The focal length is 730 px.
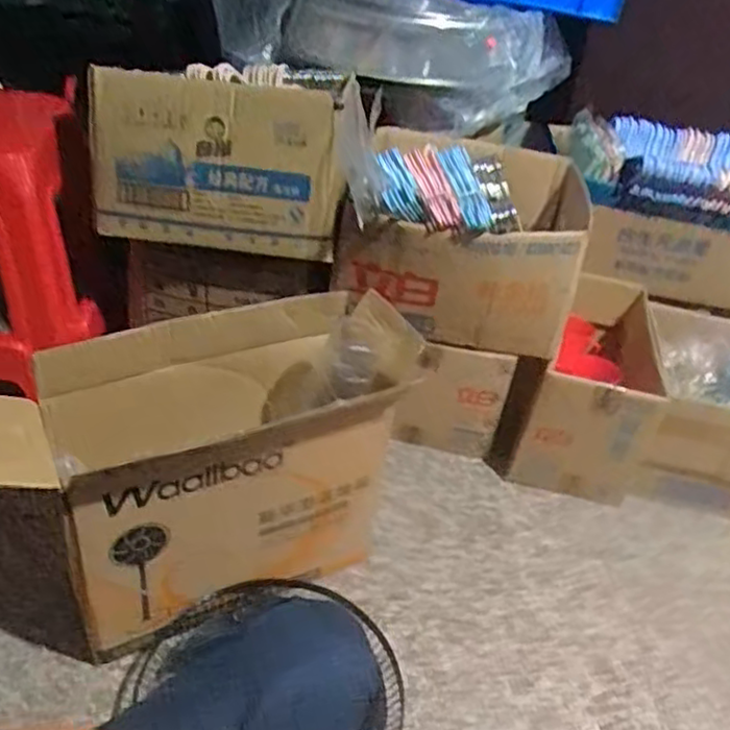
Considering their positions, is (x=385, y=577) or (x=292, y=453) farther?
(x=385, y=577)

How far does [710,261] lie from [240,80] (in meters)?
0.91

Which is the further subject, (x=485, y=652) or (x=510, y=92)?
(x=510, y=92)

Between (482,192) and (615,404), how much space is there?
0.41 m

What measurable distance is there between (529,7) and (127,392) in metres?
0.94

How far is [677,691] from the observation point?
1.03 m

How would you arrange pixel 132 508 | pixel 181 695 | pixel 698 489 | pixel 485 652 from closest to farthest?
pixel 181 695
pixel 132 508
pixel 485 652
pixel 698 489

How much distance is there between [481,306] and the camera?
1.14m

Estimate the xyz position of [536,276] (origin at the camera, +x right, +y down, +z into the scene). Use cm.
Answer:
(26.1, -13.4, 110.5)

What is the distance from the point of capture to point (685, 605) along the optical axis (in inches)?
45.19

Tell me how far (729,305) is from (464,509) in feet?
2.19

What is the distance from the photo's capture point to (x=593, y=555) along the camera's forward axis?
1.20 meters

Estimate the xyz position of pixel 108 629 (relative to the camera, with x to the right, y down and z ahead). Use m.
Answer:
(-0.321, 0.332, 0.911)

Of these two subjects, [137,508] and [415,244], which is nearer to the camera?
[137,508]

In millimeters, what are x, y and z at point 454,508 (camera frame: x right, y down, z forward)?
(153, 246, 1244)

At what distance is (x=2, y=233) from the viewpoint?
1102mm

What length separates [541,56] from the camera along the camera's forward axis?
132.4cm

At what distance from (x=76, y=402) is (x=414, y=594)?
1.866 feet

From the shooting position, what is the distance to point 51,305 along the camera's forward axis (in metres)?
1.20

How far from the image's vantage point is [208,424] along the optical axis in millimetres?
1022

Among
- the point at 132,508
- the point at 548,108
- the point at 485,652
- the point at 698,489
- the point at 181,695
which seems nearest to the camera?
the point at 181,695

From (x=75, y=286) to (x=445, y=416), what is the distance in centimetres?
67.7

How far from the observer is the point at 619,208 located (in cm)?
133.7
